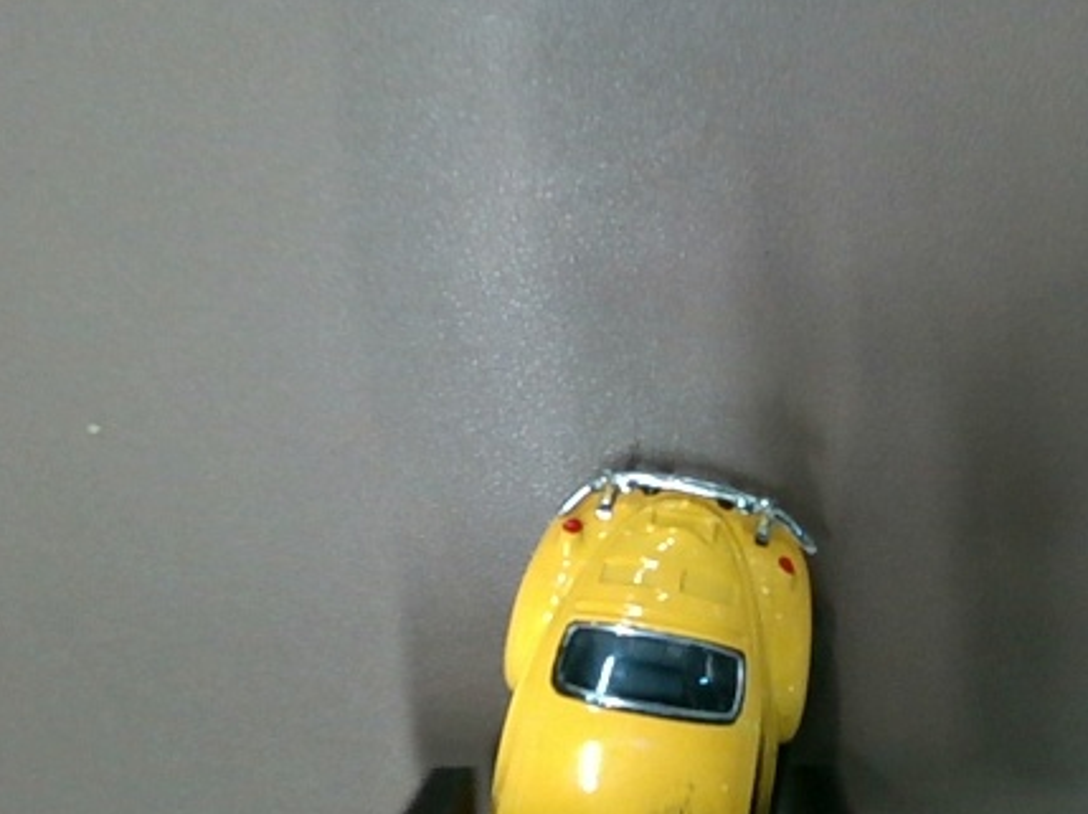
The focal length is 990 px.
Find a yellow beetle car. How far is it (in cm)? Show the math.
Position in the image: (660, 622)
Edge pixels: (499, 747), (773, 789)
Size in the image = √((773 - 499)² + (789 - 747)²) = 277 px
Physical size ≈ 3.7 cm
Depth = focal length × physical size / size in the image = 990 × 3.7 / 277 = 13.2 cm
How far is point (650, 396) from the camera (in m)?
0.146
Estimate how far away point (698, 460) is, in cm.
14.7
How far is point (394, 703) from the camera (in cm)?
15.5
